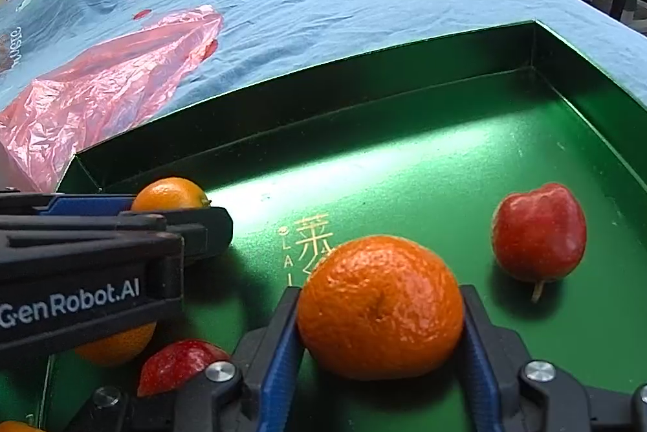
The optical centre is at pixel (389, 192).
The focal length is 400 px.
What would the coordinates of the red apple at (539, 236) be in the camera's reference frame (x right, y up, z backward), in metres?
(0.049, -0.013, -0.113)

